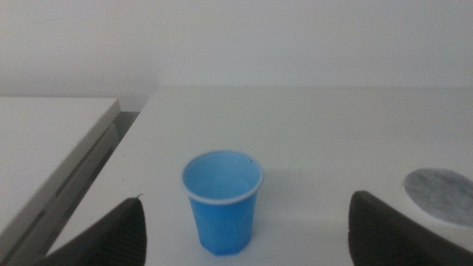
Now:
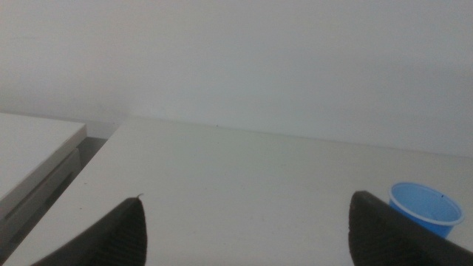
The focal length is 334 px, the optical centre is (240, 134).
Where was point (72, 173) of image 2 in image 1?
[111, 147]
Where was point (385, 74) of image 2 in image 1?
[424, 7]
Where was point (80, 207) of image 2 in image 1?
[122, 178]
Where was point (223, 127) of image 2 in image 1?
[252, 87]
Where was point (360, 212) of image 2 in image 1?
on the gripper
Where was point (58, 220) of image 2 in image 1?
[103, 192]
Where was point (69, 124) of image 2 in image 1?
[102, 101]
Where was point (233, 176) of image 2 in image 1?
[267, 134]
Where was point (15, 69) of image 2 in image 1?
[44, 52]
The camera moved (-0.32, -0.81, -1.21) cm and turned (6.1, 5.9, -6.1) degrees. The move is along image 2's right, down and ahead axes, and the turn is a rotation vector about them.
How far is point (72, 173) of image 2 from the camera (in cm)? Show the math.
In image 1: (111, 147)
Lens distortion: small
Corrected for the turn = (111, 147) rotated by (-6.1, -5.9, 6.1) degrees = (66, 168)
Disparity in x = 66 - 72 = -6 px, too small to triangulate
Depth ~ 55.8 cm
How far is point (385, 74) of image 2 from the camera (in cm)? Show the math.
In image 1: (424, 7)
Lens distortion: small
Corrected for the turn = (424, 7) rotated by (-6.1, -5.9, 6.1) degrees = (386, 68)
Disparity in y = 68 - 74 = -6 px, too small to triangulate
Depth ~ 60.0 cm
